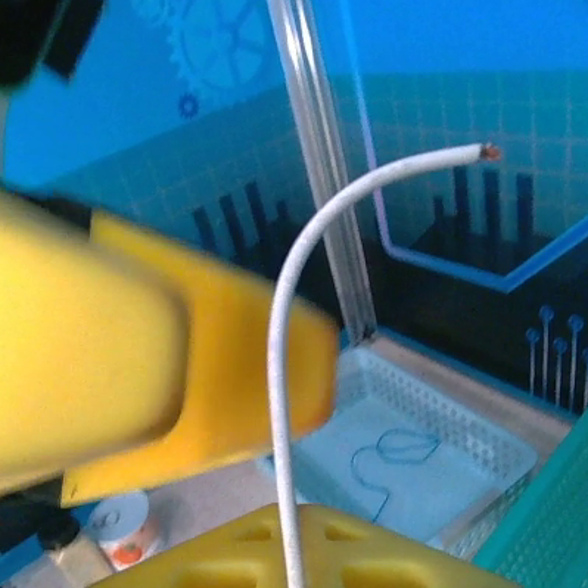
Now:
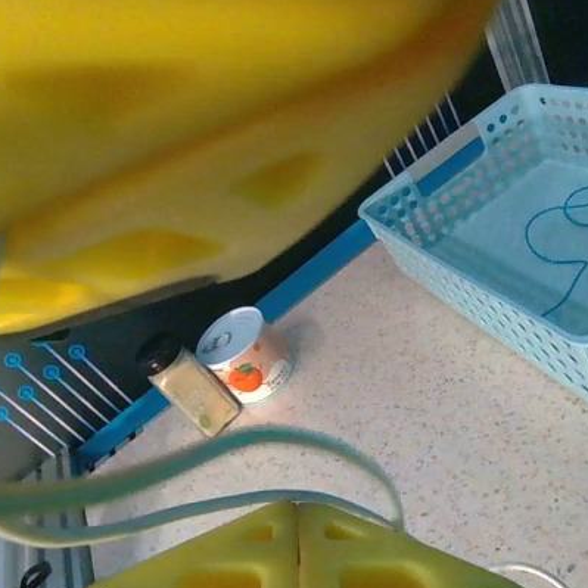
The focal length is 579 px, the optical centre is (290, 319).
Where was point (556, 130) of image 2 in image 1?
[377, 382]
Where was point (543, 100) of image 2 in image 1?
[370, 361]
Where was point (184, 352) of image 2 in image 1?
[81, 533]
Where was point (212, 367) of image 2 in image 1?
[102, 544]
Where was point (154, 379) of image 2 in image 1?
[51, 554]
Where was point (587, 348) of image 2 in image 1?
hidden
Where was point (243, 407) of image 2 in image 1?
hidden
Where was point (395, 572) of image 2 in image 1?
on the gripper
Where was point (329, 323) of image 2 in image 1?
[198, 506]
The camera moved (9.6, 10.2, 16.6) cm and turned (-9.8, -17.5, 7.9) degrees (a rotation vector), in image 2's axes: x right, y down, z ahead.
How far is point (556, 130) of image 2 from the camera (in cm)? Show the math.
Same point in image 1: (377, 382)
Lens distortion: small
With the camera's turn undone = (377, 382) rotated by (9.8, 17.5, -7.9) degrees = (574, 257)
Shift in y = 257 - 130 = 127 px
Pixels from centre = 257 - 319 = -62 px
Depth = (focal length * move down - pixels from centre * move ahead) / shift = (579 * 10.2 - (-62) * 16.6) / 127 = (5905.8 - (-1029.2)) / 127 = 6935 / 127 = 54.6 cm
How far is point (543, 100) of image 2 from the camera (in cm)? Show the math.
Same point in image 1: (370, 361)
Lens distortion: small
With the camera's turn undone = (370, 361) rotated by (9.8, 17.5, -7.9) degrees = (564, 235)
Shift in y = 235 - 100 = 135 px
Pixels from centre = 235 - 319 = -84 px
Depth = (focal length * move down - pixels from centre * move ahead) / shift = (579 * 10.2 - (-84) * 16.6) / 135 = (5905.8 - (-1394.4)) / 135 = 7300.2 / 135 = 54.1 cm
